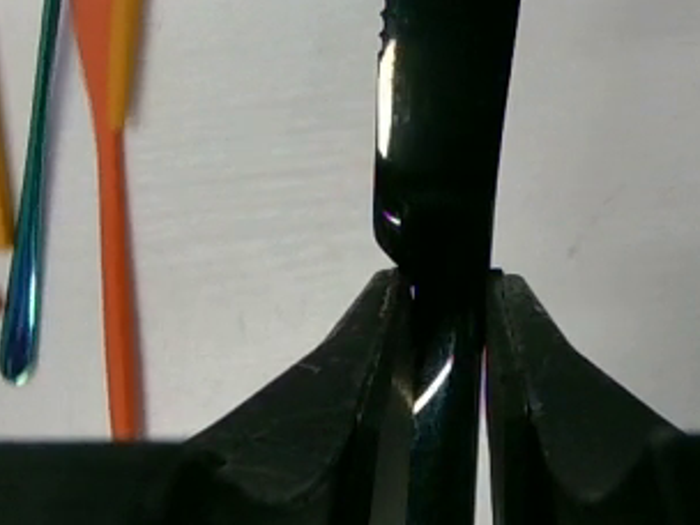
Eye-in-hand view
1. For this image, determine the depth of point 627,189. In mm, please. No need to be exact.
245
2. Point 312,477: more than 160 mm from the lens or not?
No
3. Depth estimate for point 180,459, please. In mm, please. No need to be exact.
42
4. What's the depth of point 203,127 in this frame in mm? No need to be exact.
265
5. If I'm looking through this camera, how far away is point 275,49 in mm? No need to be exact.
255
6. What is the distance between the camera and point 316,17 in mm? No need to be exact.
250
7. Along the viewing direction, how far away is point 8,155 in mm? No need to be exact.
281
